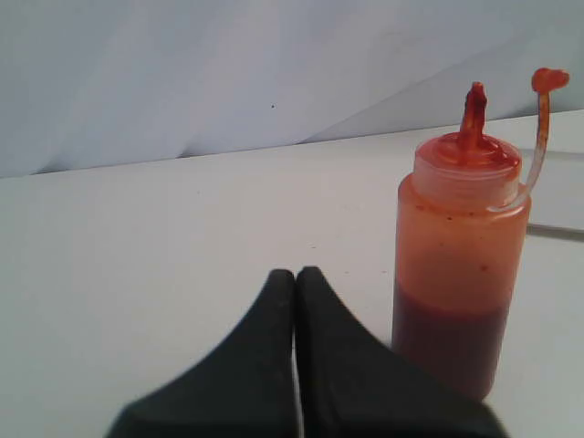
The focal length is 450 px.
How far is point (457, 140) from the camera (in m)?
0.231
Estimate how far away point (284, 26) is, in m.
0.580
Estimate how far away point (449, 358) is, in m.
0.268
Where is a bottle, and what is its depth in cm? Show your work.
Location: (465, 203)
Edge pixels: (398, 205), (524, 236)
Apparent size = √((524 - 398)² + (236 - 205)²) = 130 px
True size ≈ 6.8 cm
Depth = focal length × true size / apparent size = 450 × 6.8 / 130 = 23.5 cm
